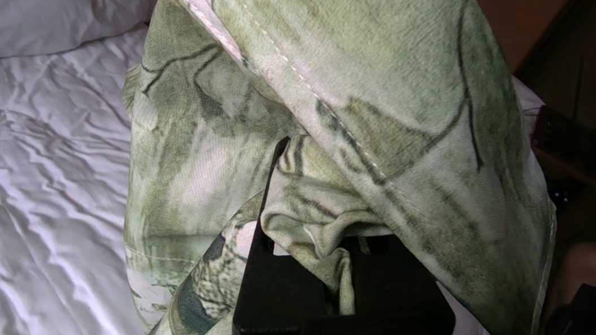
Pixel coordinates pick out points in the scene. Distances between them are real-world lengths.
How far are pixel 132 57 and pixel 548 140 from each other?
112.4 cm

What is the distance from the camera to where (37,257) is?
0.445 m

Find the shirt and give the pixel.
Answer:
[348, 77]

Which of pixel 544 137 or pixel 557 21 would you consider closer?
pixel 544 137

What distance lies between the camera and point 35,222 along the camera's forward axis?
0.480 m

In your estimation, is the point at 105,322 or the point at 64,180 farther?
the point at 64,180

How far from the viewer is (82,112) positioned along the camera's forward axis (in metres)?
0.688

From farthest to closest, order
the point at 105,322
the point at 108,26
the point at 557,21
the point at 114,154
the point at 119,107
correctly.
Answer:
the point at 557,21 > the point at 108,26 > the point at 119,107 > the point at 114,154 > the point at 105,322

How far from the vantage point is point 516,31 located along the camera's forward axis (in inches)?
78.02

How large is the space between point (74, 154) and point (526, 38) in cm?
219.7

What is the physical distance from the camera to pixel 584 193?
0.966 meters

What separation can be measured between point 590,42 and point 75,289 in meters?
2.300

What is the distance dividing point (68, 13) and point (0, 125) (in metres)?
0.351

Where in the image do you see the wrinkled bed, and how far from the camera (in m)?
[14,168], 0.532 m

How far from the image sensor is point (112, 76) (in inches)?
32.22

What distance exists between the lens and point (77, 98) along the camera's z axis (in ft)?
2.338

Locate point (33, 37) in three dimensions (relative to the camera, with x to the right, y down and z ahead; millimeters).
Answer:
(-575, -284, 753)

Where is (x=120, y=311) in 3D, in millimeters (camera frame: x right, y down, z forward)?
(-215, 175, 431)

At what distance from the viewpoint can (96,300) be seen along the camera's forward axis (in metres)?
0.431
